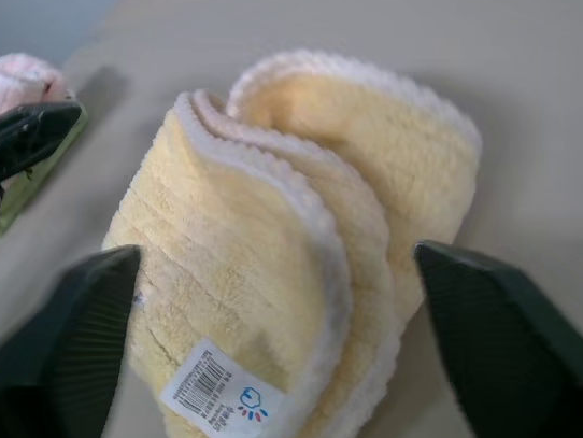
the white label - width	2.3 cm
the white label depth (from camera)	13.1 cm
